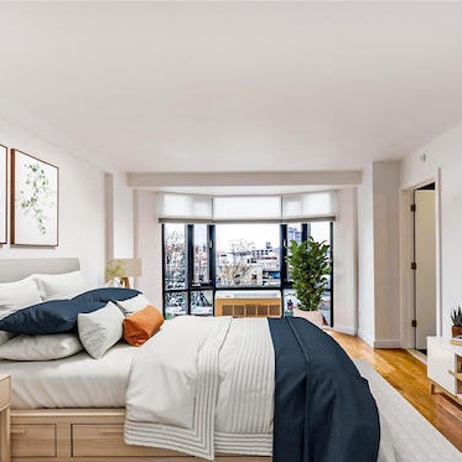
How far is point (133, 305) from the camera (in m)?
3.363
